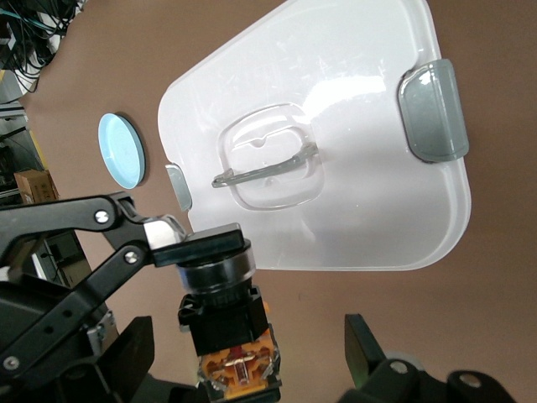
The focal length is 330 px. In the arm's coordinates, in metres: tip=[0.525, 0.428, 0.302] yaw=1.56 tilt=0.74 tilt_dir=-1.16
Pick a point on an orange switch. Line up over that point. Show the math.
Orange switch: pixel (232, 335)
Where the gripper would land: (369, 221)
Gap right in the picture ≈ -0.010 m
Gap up in the picture ≈ -0.014 m
Picture right, in the arm's axes = (cos(yaw), sin(yaw)) = (cos(1.56), sin(1.56)) = (0.011, 1.000)
Picture up, in the arm's axes = (-sin(yaw), cos(yaw)) = (-1.000, 0.011)
Move = gap right × picture right + gap up × picture up = -0.010 × (0.011, 1.000) + (-0.014) × (-1.000, 0.011) = (0.014, -0.010) m
Goal = tip + move = (0.525, 0.428) + (0.014, -0.010) = (0.539, 0.418) m
Distance to move = √(0.014² + (-0.010)²) = 0.017 m
Lined up before the move (within 0.02 m)? 0.017 < 0.02, so yes
